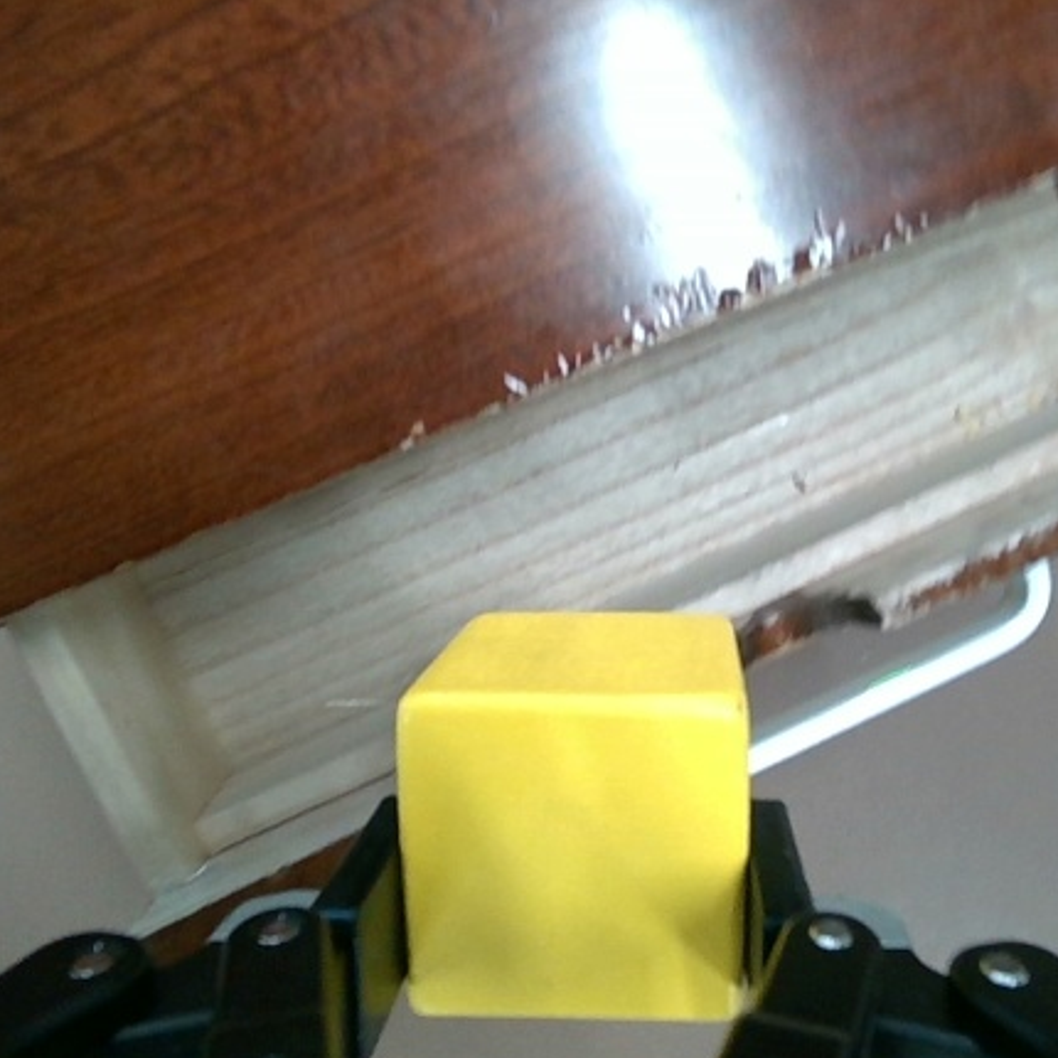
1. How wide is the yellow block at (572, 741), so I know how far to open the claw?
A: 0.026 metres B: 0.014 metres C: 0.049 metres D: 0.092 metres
C
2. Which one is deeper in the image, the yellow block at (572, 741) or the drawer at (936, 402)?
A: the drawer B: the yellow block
A
